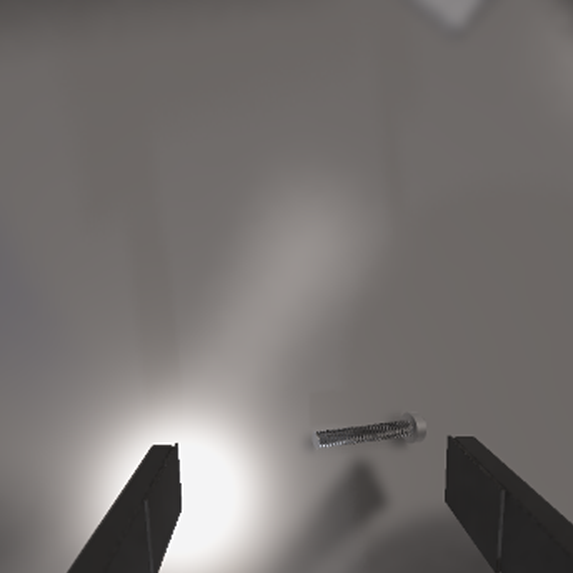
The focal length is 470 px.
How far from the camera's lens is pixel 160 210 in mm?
187

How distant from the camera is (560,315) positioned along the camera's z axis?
22.2 cm

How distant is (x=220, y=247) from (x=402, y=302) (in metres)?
0.08

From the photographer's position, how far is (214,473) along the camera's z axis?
0.490 ft

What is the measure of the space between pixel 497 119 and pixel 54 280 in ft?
0.77

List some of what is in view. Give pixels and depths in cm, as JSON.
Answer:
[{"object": "bolt", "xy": [403, 428], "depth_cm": 16.6}]

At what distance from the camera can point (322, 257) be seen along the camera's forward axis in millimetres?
199

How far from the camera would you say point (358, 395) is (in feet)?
0.58

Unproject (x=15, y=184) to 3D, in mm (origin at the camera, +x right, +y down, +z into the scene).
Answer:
(-98, -36, 175)

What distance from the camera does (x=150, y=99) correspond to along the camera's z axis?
20.9cm

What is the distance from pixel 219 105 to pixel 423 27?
139 mm

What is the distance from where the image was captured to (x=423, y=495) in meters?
0.17

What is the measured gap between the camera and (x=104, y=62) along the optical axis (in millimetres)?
210

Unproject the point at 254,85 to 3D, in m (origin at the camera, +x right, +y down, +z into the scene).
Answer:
(-0.015, -0.089, 0.229)
